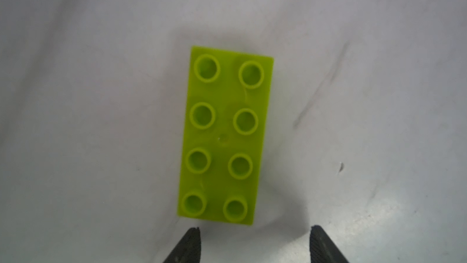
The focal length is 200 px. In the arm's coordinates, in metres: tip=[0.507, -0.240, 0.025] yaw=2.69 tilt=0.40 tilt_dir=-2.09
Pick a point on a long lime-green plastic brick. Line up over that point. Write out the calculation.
Long lime-green plastic brick: pixel (224, 135)
Going straight down, the gripper lands at: (250, 232)
Error right in the picture ~ -0.011 m
Error up in the picture ~ 0.047 m
Picture right, in the arm's axes = (cos(yaw), sin(yaw)) = (cos(2.69), sin(2.69)) = (-0.900, 0.436)
Picture up, in the arm's axes = (-sin(yaw), cos(yaw)) = (-0.436, -0.900)
Move = error right * picture right + error up * picture up = -0.011 * (-0.900, 0.436) + 0.047 * (-0.436, -0.900) = (-0.011, -0.047) m
New position = tip + move = (0.507, -0.240) + (-0.011, -0.047) = (0.496, -0.287) m
Distance to move = sqrt((-0.011)**2 + (-0.047)**2) = 0.048 m
Lined up already (within 0.02 m)? 0.048 >= 0.02, so no
